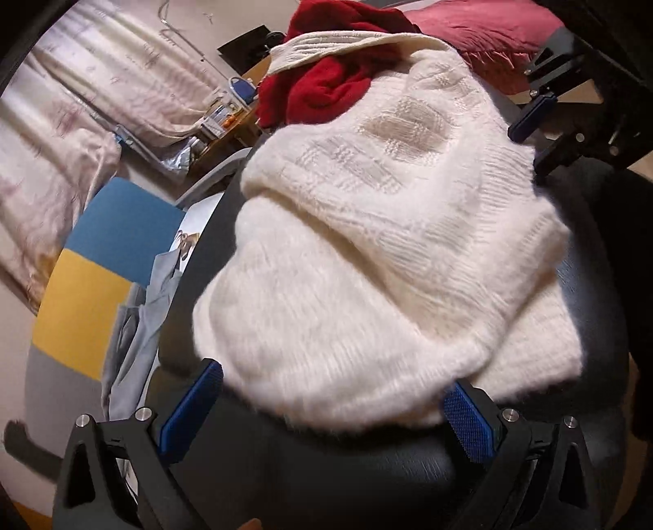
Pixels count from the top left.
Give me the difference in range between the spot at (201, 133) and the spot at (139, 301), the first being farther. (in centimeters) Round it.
41 centimeters.

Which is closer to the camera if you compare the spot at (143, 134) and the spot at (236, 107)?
The spot at (143, 134).

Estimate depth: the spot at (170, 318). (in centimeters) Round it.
35 centimeters.

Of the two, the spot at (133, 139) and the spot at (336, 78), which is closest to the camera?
The spot at (336, 78).

